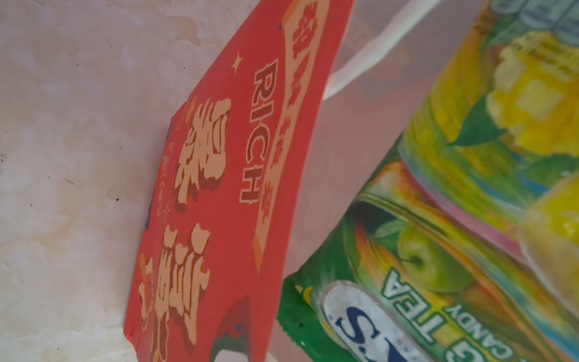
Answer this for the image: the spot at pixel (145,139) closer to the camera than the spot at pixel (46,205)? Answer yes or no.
No.

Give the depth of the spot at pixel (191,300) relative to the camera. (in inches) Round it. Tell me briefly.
The spot at pixel (191,300) sits about 5 inches away.

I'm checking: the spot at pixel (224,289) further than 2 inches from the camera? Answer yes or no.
Yes.

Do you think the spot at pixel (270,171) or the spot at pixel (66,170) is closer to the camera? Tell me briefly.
That's the spot at pixel (270,171).

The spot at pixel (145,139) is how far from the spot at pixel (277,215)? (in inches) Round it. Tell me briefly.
They're about 11 inches apart.

